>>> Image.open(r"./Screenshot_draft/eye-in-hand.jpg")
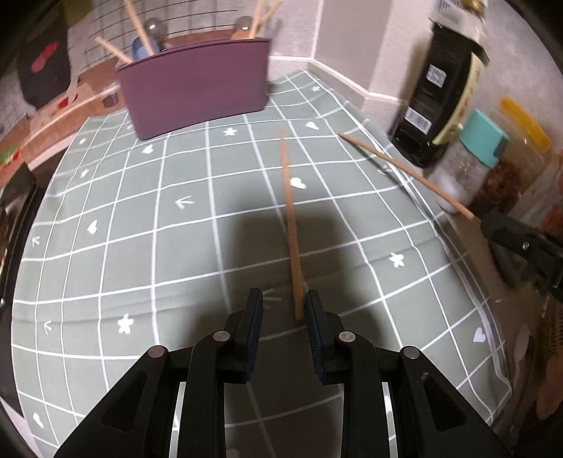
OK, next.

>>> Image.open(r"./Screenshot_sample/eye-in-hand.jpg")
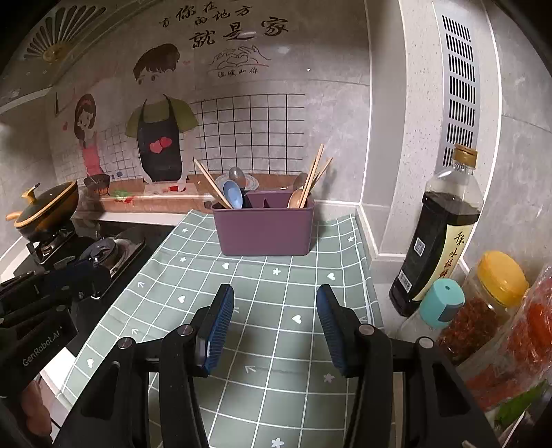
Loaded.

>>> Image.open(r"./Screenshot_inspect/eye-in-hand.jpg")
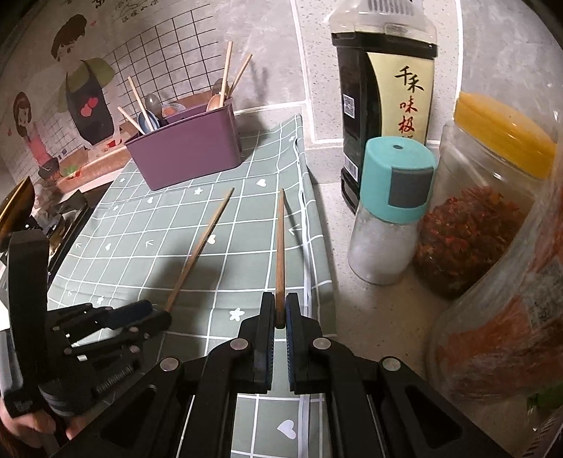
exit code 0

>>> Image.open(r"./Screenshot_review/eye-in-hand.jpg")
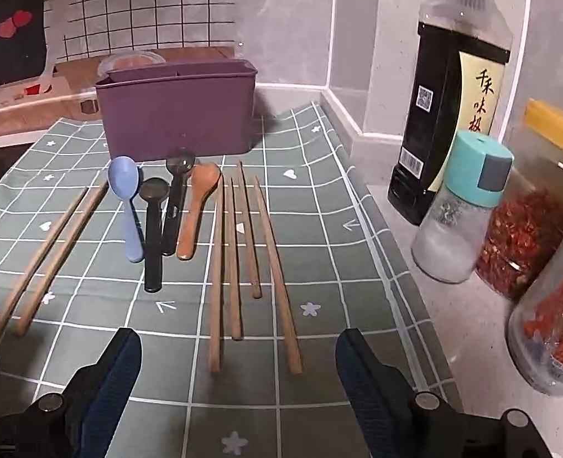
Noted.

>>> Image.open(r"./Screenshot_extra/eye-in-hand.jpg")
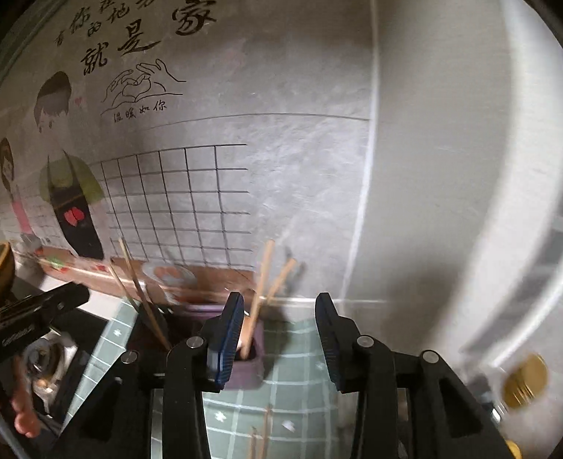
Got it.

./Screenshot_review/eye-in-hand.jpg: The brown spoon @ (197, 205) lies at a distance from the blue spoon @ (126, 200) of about 8 centimeters.
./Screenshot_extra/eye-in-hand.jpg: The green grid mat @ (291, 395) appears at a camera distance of 27 centimeters.
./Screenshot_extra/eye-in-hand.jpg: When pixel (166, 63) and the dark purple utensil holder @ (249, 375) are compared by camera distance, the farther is the dark purple utensil holder @ (249, 375).
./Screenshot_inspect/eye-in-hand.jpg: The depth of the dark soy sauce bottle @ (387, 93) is 13 centimeters.
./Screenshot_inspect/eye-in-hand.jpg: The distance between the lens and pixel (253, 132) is 43 centimeters.
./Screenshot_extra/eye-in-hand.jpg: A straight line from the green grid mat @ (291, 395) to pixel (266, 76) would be 41 centimeters long.
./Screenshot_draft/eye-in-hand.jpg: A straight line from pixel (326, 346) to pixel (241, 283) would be 7 centimeters long.
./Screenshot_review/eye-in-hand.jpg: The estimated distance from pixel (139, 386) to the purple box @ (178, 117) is 30 centimeters.
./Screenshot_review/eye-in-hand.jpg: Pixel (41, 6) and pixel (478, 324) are 70 centimeters apart.
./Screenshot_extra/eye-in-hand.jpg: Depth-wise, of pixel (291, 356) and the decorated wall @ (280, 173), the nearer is the decorated wall @ (280, 173).
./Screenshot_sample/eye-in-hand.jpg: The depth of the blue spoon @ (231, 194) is 42 centimeters.
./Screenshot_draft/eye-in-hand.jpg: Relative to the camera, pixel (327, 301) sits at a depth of 13 centimeters.
